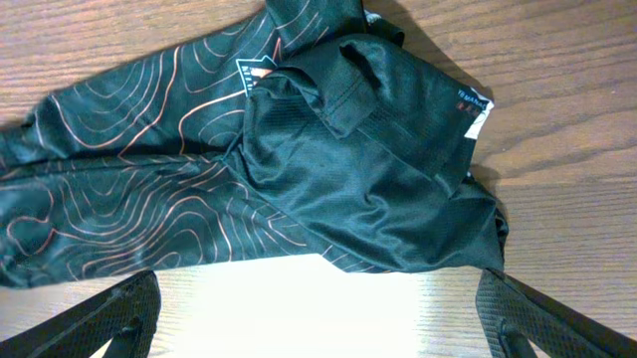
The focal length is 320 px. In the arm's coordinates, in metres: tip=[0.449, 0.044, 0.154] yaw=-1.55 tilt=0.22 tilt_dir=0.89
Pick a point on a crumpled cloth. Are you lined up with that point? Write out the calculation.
Crumpled cloth: pixel (358, 169)
Spot straight below the gripper: (349, 177)
Error right in the image ≈ 0.006 m
Error up in the image ≈ 0.006 m
Image right, in the arm's axes = (cos(yaw), sin(yaw)) = (cos(-1.55), sin(-1.55)) = (0.021, -1.000)
Image up, in the arm's axes = (-sin(yaw), cos(yaw)) = (1.000, 0.021)
Move = error right × image right + error up × image up = 0.006 × (0.021, -1.000) + 0.006 × (1.000, 0.021) = (0.006, -0.006) m
New position = tip + move = (0.449, 0.044) + (0.006, -0.006) = (0.455, 0.038) m
Length of the move = √(0.006² + (-0.006)²) = 0.008 m
Lined up (within 0.02 m)? 0.008 < 0.02, so yes
